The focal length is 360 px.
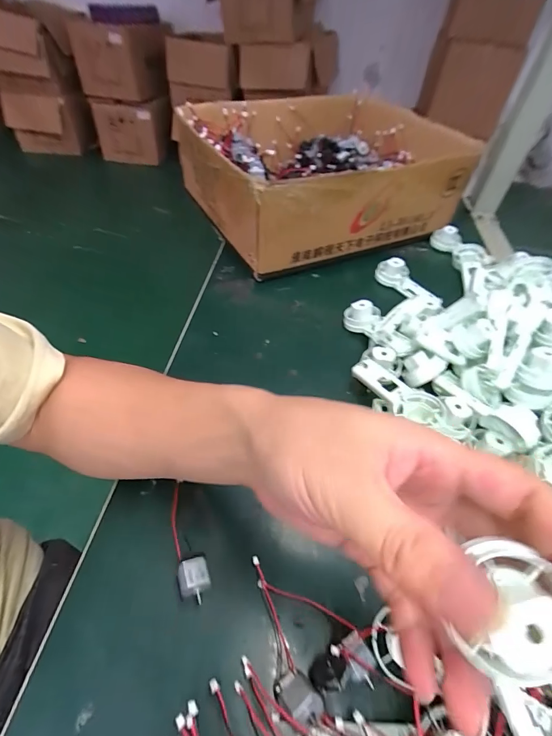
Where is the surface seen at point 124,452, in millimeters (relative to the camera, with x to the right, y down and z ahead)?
(-98, 55, 232)

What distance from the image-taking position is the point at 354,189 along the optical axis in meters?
0.421

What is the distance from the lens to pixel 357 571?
0.251 meters

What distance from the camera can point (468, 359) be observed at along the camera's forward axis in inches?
13.66

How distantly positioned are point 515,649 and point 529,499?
0.149ft

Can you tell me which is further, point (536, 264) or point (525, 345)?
point (536, 264)

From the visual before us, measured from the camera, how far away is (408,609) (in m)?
0.144

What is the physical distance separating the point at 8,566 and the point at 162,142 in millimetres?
2765

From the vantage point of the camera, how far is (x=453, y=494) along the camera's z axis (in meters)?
0.143

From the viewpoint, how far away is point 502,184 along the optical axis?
0.615 m

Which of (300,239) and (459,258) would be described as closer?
(300,239)

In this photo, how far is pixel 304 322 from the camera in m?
0.429

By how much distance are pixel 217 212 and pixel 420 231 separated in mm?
301

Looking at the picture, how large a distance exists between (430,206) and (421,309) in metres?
0.215

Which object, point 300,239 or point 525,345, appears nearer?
point 525,345

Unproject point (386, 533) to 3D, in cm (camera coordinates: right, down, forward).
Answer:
(3.5, 5.2, 11.3)

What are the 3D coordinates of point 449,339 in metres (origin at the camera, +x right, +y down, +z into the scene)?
(0.170, -0.028, 0.352)

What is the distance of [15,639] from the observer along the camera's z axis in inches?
12.48

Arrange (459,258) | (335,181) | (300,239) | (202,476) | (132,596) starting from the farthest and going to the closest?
(459,258), (300,239), (335,181), (132,596), (202,476)

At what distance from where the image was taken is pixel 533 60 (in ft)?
1.718

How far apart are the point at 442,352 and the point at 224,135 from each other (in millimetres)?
467

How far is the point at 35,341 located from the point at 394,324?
31.3 centimetres

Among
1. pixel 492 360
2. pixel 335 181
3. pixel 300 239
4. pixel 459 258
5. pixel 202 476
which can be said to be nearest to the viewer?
pixel 202 476
